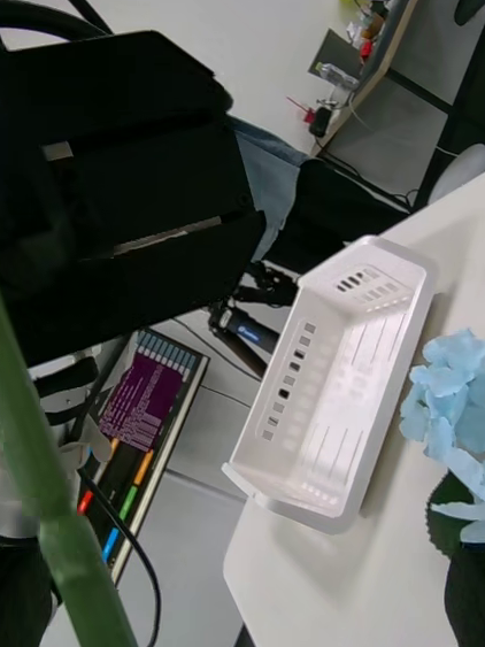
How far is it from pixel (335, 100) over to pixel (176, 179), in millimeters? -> roughly 2520 mm
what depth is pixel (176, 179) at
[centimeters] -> It's roughly 11.1 cm from the lens.
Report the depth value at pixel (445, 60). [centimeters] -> Estimated at 270.0 cm.
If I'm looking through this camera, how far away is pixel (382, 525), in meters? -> 0.494 m from the camera.
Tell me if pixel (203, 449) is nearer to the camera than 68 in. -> no
